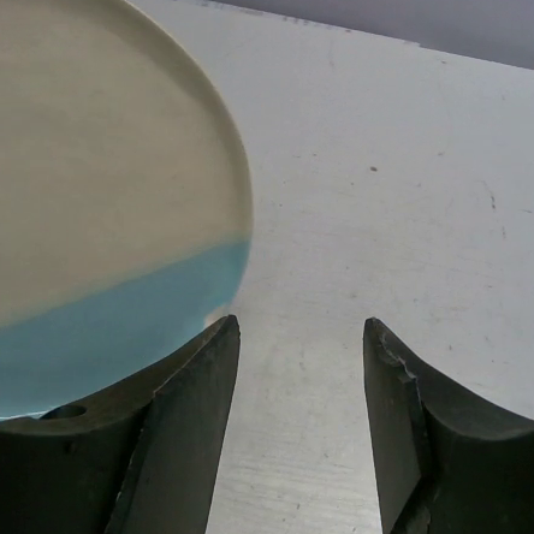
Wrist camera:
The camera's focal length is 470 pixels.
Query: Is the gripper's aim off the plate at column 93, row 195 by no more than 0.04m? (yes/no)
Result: No
